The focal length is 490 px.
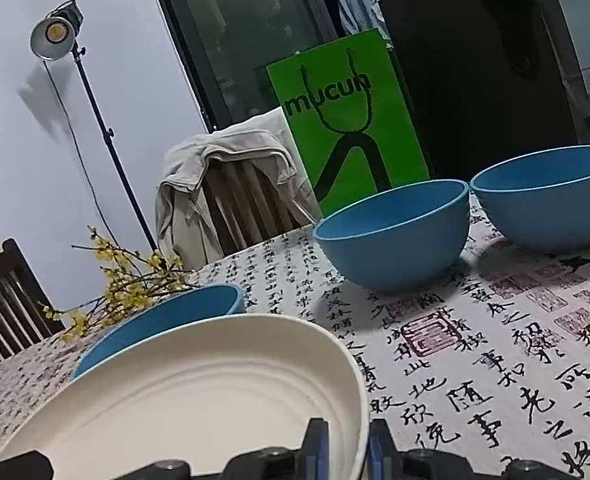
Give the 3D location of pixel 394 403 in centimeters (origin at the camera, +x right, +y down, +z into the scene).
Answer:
(6.1, 10.1, 28.4)

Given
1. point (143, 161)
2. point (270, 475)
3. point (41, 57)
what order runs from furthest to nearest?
1. point (143, 161)
2. point (41, 57)
3. point (270, 475)

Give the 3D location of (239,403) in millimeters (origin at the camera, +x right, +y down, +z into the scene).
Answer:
(-24, 68, 196)

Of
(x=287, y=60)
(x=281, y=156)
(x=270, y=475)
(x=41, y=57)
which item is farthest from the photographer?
(x=41, y=57)

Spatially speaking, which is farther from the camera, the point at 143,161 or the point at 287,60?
the point at 143,161

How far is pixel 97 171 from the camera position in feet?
6.328

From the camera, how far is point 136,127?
1.968 meters

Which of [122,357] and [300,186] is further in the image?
[300,186]

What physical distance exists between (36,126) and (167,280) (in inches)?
59.65

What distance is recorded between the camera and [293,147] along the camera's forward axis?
1403mm

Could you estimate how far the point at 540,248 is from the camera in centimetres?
38.1

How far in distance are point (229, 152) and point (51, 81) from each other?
3.490 ft

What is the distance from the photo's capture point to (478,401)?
25.3 centimetres

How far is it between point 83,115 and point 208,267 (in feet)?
4.550

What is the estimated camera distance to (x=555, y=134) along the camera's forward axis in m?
0.615

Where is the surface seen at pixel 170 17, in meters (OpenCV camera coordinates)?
(-0.595, -1.057, 2.060)

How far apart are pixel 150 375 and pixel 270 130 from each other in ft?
4.142

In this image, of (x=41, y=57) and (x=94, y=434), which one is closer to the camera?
(x=94, y=434)

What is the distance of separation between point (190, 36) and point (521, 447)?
2254mm

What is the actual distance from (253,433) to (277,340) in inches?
1.75

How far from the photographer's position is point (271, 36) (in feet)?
7.114

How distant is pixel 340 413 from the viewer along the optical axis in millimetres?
163

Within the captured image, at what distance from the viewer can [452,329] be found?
13.46 inches
